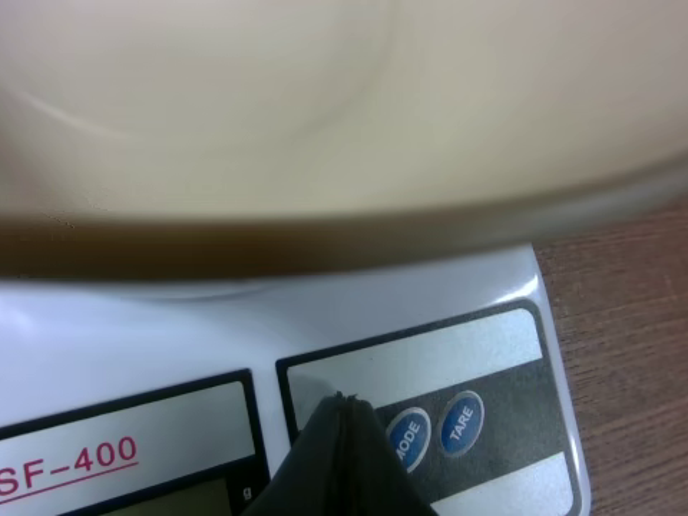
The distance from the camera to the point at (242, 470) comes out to 90 mm.
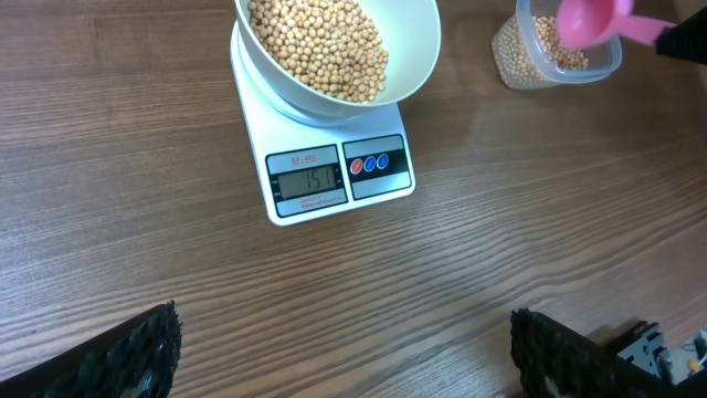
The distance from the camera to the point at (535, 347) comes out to 88 mm.
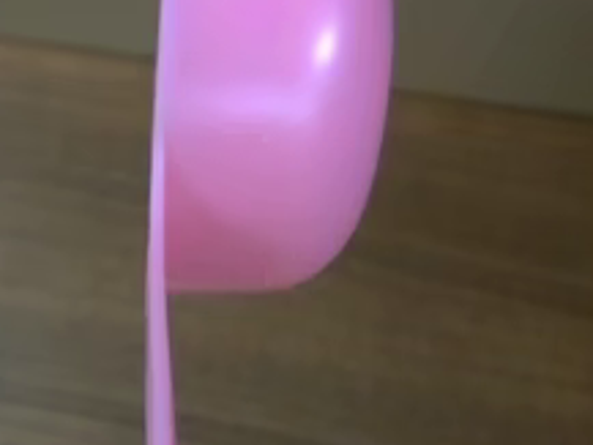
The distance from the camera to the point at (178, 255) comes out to 111 mm.
